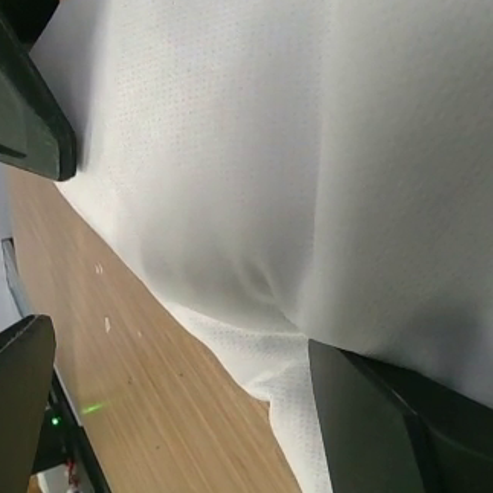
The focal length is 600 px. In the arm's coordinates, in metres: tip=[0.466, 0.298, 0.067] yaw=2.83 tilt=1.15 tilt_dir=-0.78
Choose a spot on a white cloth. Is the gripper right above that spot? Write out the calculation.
White cloth: pixel (373, 116)
Where the gripper would land: (221, 315)
Offset right in the image ≈ 0.037 m
Offset up in the image ≈ 0.058 m
Image right, in the arm's axes = (cos(yaw), sin(yaw)) = (cos(2.83), sin(2.83)) = (-0.952, 0.307)
Image up, in the arm's axes = (-sin(yaw), cos(yaw)) = (-0.307, -0.952)
Move = offset right × image right + offset up × image up = 0.037 × (-0.952, 0.307) + 0.058 × (-0.307, -0.952) = (-0.053, -0.044) m
New position = tip + move = (0.466, 0.298) + (-0.053, -0.044) = (0.413, 0.254) m
Length of the move = √((-0.053)² + (-0.044)²) = 0.069 m
Lined up (within 0.02 m)? 0.069 ≥ 0.02, so no
